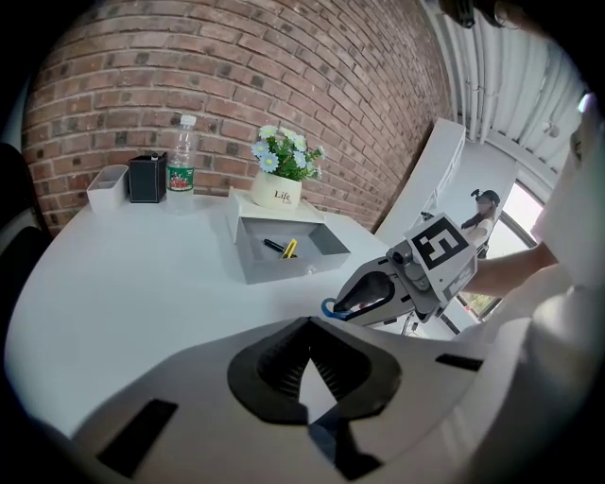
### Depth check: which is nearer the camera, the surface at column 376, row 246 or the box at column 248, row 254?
The box at column 248, row 254 is closer.

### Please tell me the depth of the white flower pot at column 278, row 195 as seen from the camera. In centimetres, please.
31.4 centimetres, roughly.

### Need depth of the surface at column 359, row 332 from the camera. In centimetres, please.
Roughly 7.7 centimetres from the viewpoint.

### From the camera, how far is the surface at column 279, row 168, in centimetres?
The surface at column 279, row 168 sits about 29.0 centimetres away.

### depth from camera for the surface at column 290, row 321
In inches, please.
That's 3.8 inches.

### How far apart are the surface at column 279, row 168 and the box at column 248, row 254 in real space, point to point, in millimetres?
My estimate is 201 millimetres.

